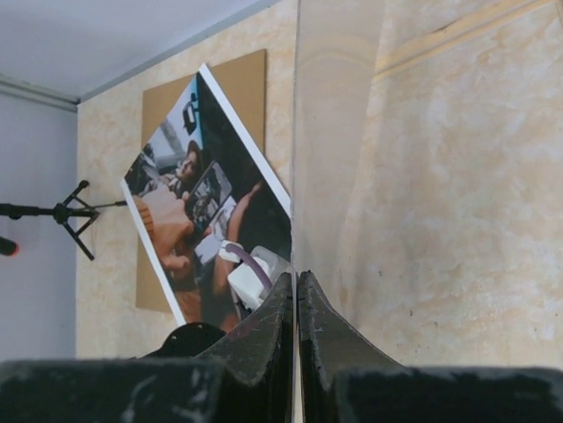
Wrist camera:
What is the Euclidean distance between the point at column 421, row 345 and the point at column 526, row 236?
Options: 160 millimetres | 281 millimetres
160 millimetres
How far off is the point at column 362, row 303 from whoever took this picture?
Options: 491 millimetres | 1468 millimetres | 1019 millimetres | 707 millimetres
491 millimetres
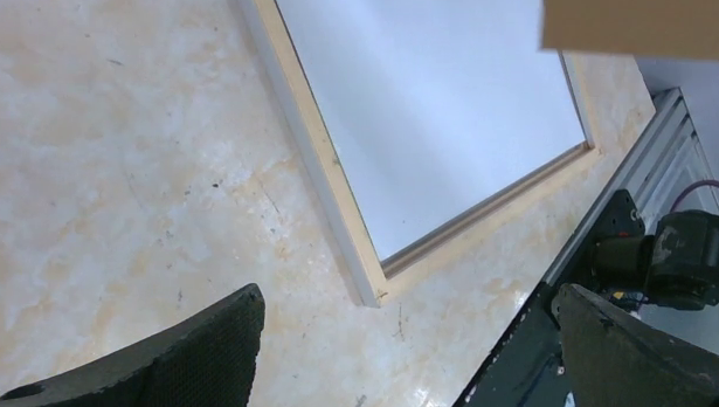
What is the Euclidean distance between the point at column 237, row 152 and the point at column 712, row 400?
Options: 927 millimetres | 186 millimetres | 542 millimetres | 317 millimetres
317 millimetres
How far off is the point at column 221, row 338 from whoever took this picture?
Options: 76 millimetres | 116 millimetres | 33 millimetres | 50 millimetres
116 millimetres
